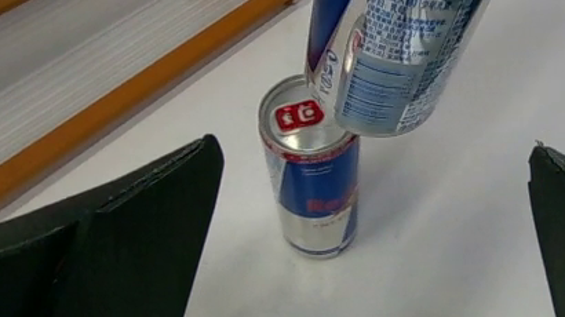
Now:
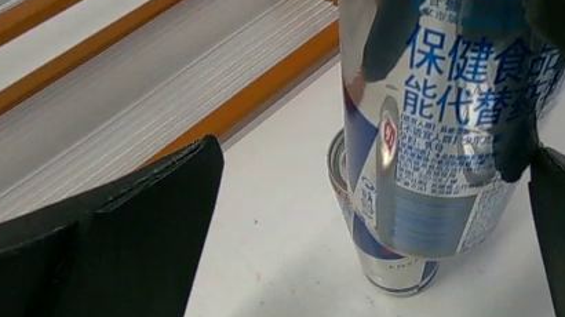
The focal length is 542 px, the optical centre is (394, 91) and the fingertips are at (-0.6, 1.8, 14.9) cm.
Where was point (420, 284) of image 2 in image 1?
[342, 245]
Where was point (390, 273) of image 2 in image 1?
[314, 233]
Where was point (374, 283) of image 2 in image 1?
[296, 247]
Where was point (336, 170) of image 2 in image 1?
[267, 124]
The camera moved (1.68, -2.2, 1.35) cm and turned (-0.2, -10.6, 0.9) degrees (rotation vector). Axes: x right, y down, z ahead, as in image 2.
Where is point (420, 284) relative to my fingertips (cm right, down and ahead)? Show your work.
Same point in image 1: (342, 245)
Lens distortion: small
With the camera's turn undone = (342, 245) rotated by (0.2, 10.6, -0.9) degrees = (445, 243)
Parallax in y = 243 - 284 = -41 px
Pixels from centre = 243 - 91 = 152 px
Depth = (focal length * move down - pixels from centre * move ahead) / parallax = (542 * (-2.2) - 152 * 1.35) / (-41) = (-1192.4 - 205.2) / (-41) = -1397.6 / (-41) = 34.1 cm
Right of the camera = (x - centre x) * depth / focal length = (420 - 394) * 34.1 / 542 = 1.6 cm
Down from the camera = (y - centre y) * depth / focal length = (284 - 91) * 34.1 / 542 = 12.1 cm
Offset = (right, down, depth) - fingertips = (1.6, 12.1, 34.1) - (-0.6, 1.8, 14.9) = (2.2, 10.3, 19.2) cm
Between the fingers? no
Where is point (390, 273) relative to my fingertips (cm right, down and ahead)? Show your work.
Same point in image 1: (314, 233)
Lens distortion: small
With the camera's turn undone = (314, 233) rotated by (0.2, 10.6, -0.9) degrees = (417, 230)
Parallax in y = 230 - 273 = -43 px
Pixels from centre = 230 - 91 = 139 px
Depth = (focal length * move down - pixels from centre * move ahead) / parallax = (542 * (-2.2) - 139 * 1.35) / (-43) = (-1192.4 - 187.65) / (-43) = -1380.05 / (-43) = 32.1 cm
Right of the camera = (x - centre x) * depth / focal length = (390 - 394) * 32.1 / 542 = -0.2 cm
Down from the camera = (y - centre y) * depth / focal length = (273 - 91) * 32.1 / 542 = 10.8 cm
Offset = (right, down, depth) - fingertips = (-0.2, 10.8, 32.1) - (-0.6, 1.8, 14.9) = (0.4, 9.0, 17.2) cm
Between the fingers? no
